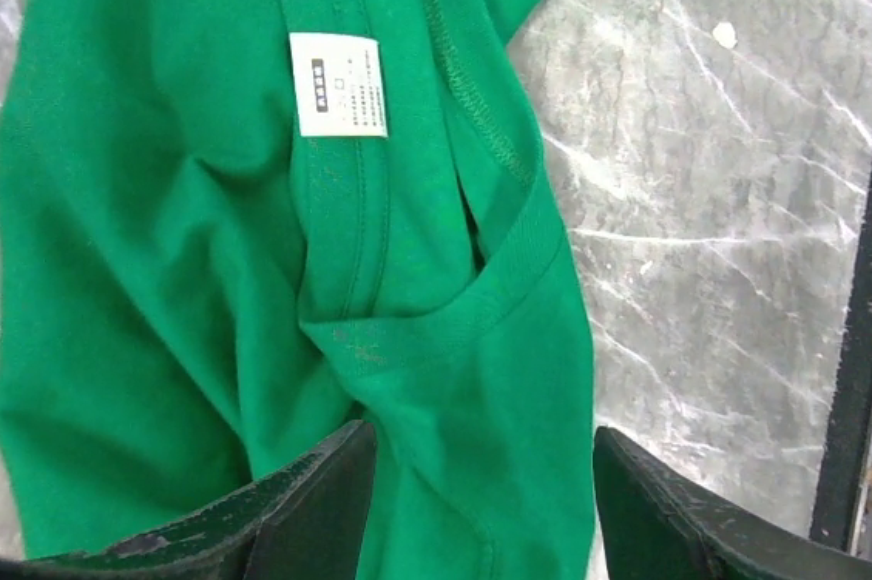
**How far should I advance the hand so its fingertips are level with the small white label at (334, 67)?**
About 11.3 centimetres along the axis.

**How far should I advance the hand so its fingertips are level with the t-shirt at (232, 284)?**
About 5.7 centimetres along the axis.

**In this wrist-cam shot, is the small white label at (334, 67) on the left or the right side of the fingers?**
It's left for the small white label at (334, 67).

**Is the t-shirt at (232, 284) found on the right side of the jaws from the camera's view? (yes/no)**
no

